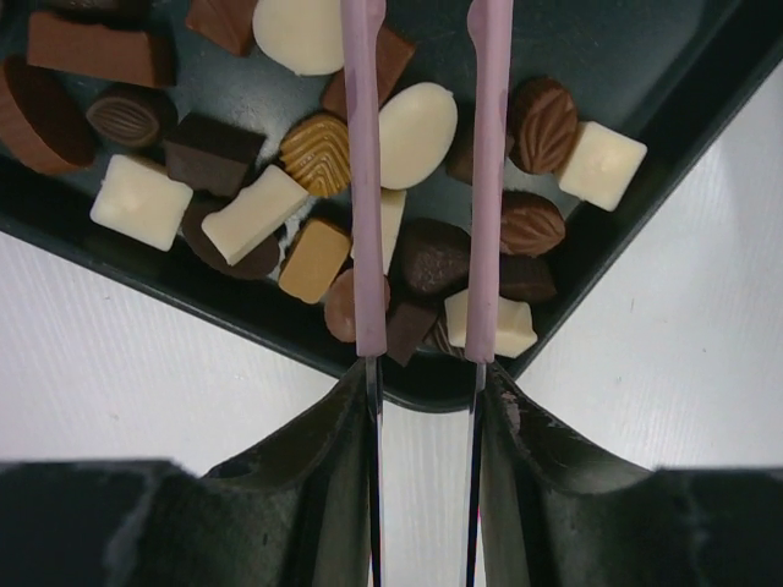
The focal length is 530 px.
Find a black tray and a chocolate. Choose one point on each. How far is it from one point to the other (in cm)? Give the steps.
Black tray: at (661, 64), depth ≈ 20.1 cm
Chocolate: at (27, 107), depth ≈ 16.2 cm
Gap across the image ≈ 21.5 cm
Depth gap = 20.1 - 16.2 = 3.9 cm
Total distance = sqrt(gap across the image^2 + depth gap^2) = sqrt(21.5^2 + 3.9^2) = 21.9 cm
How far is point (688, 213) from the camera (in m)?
0.23
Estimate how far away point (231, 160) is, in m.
0.17
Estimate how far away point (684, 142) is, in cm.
19.8
